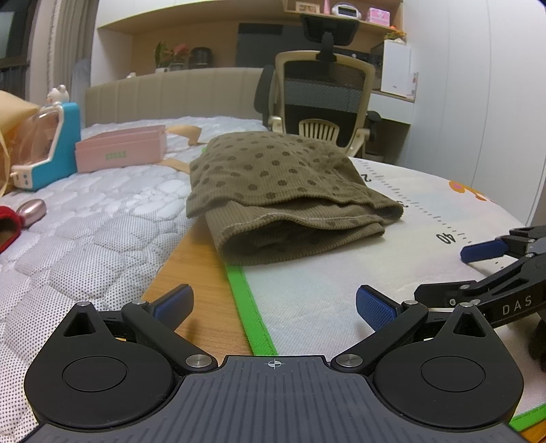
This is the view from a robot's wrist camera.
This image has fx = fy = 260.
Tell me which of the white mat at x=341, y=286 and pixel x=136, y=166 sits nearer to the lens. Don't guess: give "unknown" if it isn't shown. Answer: white mat at x=341, y=286
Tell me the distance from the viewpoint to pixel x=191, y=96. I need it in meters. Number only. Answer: 1.402
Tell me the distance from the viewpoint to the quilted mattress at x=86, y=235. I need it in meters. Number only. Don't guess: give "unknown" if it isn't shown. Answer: 0.224
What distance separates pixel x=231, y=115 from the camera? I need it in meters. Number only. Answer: 1.445
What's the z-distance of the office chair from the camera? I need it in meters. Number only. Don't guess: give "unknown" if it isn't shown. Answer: 1.108
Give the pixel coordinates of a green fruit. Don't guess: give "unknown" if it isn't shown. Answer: unknown
